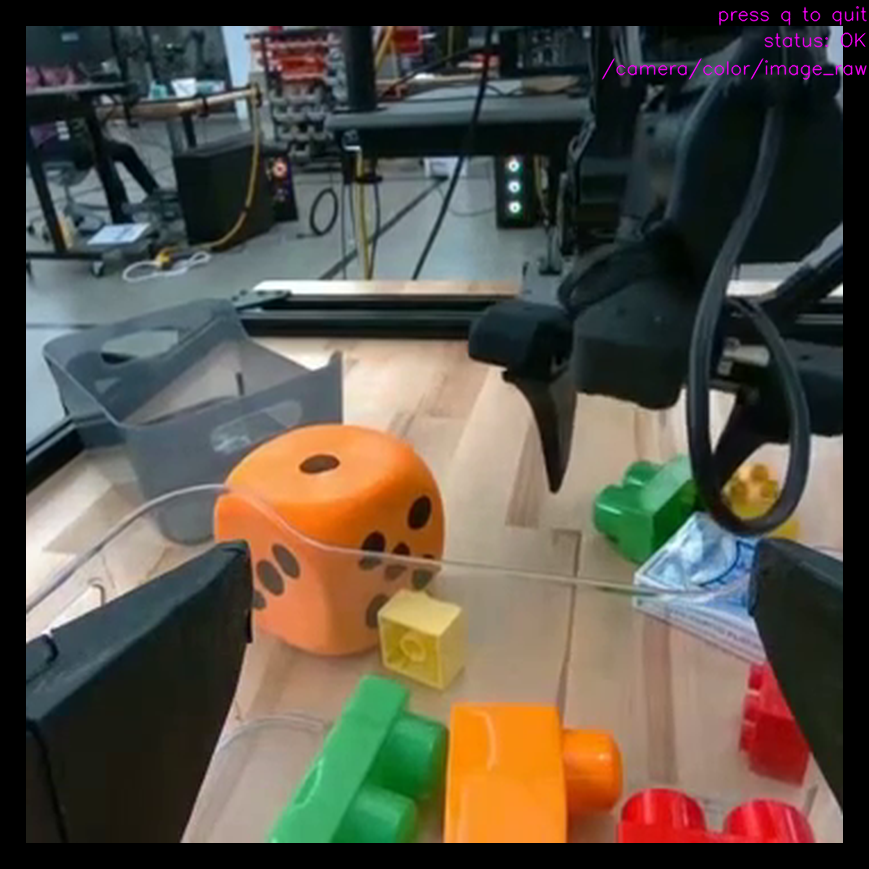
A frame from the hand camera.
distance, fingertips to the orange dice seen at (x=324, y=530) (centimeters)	20.3
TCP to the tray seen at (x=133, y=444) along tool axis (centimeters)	27.2
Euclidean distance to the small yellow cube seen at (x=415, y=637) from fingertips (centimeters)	20.9
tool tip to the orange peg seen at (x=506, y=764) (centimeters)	15.4
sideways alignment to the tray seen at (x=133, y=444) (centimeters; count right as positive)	-17.5
